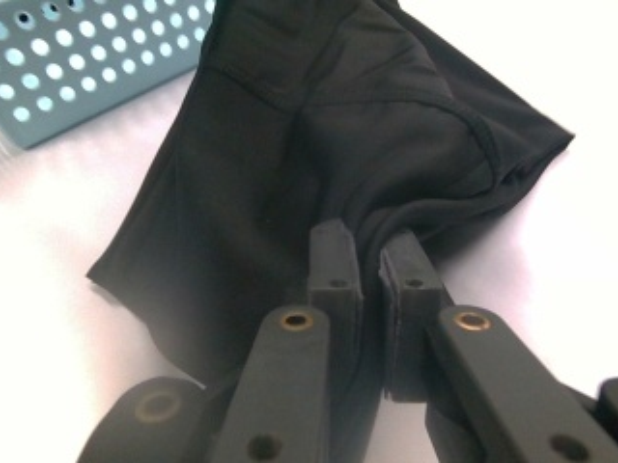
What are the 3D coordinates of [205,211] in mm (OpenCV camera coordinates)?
(-43, -8, 175)

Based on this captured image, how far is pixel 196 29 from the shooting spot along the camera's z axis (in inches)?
12.41

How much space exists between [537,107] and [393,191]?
16.4cm

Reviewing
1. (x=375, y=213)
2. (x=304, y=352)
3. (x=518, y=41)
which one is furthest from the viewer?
(x=518, y=41)

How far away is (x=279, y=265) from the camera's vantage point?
0.532 ft

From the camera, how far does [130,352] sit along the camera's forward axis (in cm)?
17.5

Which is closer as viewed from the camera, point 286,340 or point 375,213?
point 286,340

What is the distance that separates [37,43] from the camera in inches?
9.93

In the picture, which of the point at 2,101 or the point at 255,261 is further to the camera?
the point at 2,101

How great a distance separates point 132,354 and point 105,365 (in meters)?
0.01

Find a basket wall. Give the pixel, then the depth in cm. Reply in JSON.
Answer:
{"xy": [64, 58], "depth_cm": 26.6}

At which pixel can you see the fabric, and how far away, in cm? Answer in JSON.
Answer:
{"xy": [317, 124], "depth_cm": 18.2}

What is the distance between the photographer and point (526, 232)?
0.617ft

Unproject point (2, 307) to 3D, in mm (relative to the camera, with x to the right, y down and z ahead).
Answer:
(-142, 36, 198)

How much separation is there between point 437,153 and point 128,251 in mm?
140

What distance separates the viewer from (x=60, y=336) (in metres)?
0.18

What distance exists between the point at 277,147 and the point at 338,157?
0.03 metres

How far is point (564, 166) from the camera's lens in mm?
212

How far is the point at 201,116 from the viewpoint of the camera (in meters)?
0.20
